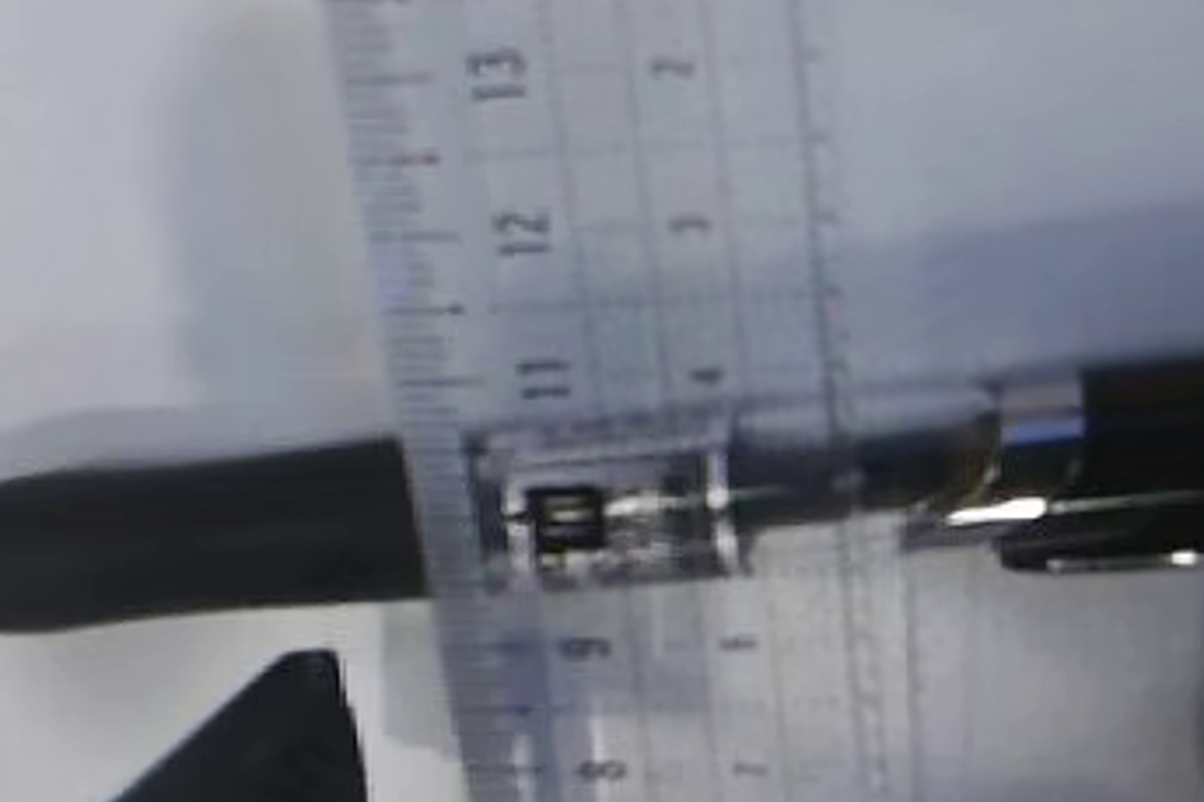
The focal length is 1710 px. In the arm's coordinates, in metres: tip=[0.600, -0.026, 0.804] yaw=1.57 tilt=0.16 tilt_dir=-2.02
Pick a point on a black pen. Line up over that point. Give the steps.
Black pen: pixel (831, 478)
Spot straight below the gripper: (785, 693)
Offset right in the image ~ 0.003 m
Offset up in the image ~ 0.017 m
Image right, in the arm's axes = (cos(yaw), sin(yaw)) = (cos(1.57), sin(1.57)) = (0.001, 1.000)
Image up, in the arm's axes = (-sin(yaw), cos(yaw)) = (-1.000, 0.001)
Move = offset right * image right + offset up * image up = 0.003 * (0.001, 1.000) + 0.017 * (-1.000, 0.001) = (-0.017, 0.003) m
New position = tip + move = (0.600, -0.026) + (-0.017, 0.003) = (0.583, -0.023) m
Length of the move = sqrt((-0.017)**2 + 0.003**2) = 0.017 m
Lined up before moving (within 0.02 m)? 0.017 < 0.02, so yes
